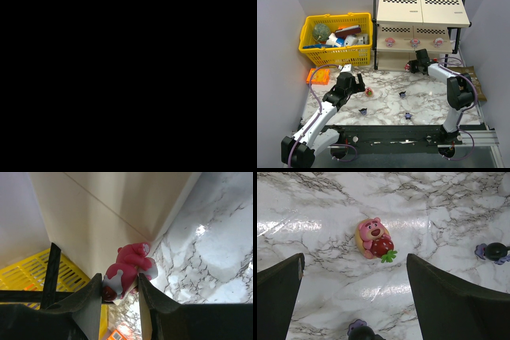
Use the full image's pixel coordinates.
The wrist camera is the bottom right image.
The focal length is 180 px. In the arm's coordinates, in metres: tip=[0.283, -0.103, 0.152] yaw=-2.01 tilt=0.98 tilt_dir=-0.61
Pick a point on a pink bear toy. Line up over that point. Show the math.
Pink bear toy: pixel (375, 244)
Where the gripper would land: (335, 255)
Error right in the picture ≈ 0.049 m
Error up in the picture ≈ 0.016 m
Picture right, in the arm's axes = (cos(yaw), sin(yaw)) = (cos(-2.01), sin(-2.01)) = (-0.425, -0.905)
Picture up, in the arm's axes = (-sin(yaw), cos(yaw)) = (0.905, -0.425)
Move = error right · picture right + error up · picture up = 0.049 · (-0.425, -0.905) + 0.016 · (0.905, -0.425) = (-0.006, -0.051) m
Target = tip + move = (0.283, -0.103) + (-0.006, -0.051) = (0.277, -0.154) m
Distance to move = √((-0.006)² + (-0.051)²) = 0.051 m
Lined up already (within 0.02 m)? 0.051 ≥ 0.02, so no
